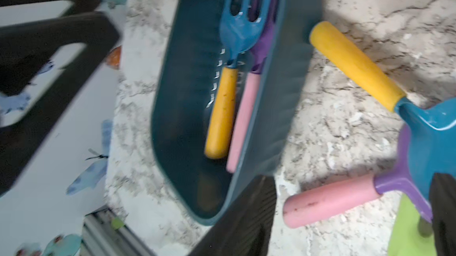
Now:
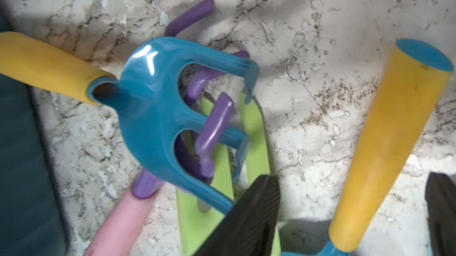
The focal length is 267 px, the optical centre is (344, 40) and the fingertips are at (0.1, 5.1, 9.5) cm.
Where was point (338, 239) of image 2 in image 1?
out of view
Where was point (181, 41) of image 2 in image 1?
out of view
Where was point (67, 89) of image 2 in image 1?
[380, 93]
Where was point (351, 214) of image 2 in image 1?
out of view
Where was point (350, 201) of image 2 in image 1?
out of view
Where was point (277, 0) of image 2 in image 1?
out of view
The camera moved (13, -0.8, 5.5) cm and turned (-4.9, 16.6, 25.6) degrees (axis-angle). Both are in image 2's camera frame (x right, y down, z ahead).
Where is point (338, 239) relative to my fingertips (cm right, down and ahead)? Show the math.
In image 1: out of view, so can't triangulate
Depth ≈ 13.2 cm
Right of the camera ≈ -0.3 cm
Down from the camera ≈ 9.2 cm
Offset = (right, down, depth) - fingertips = (-0.3, 9.2, 13.2) - (0.1, 5.1, 9.5) = (-0.4, 4.1, 3.7) cm
Between the fingers? no
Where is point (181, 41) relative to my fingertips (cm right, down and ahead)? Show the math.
In image 1: out of view, so can't triangulate
Depth ≈ 12.8 cm
Right of the camera = (x - centre x) * depth / focal length = (181 - 344) * 12.8 / 267 = -7.8 cm
Down from the camera = (y - centre y) * depth / focal length = (41 - 40) * 12.8 / 267 = 0.0 cm
Offset = (right, down, depth) - fingertips = (-7.8, 0.0, 12.8) - (0.1, 5.1, 9.5) = (-7.9, -5.1, 3.3) cm
Between the fingers? no
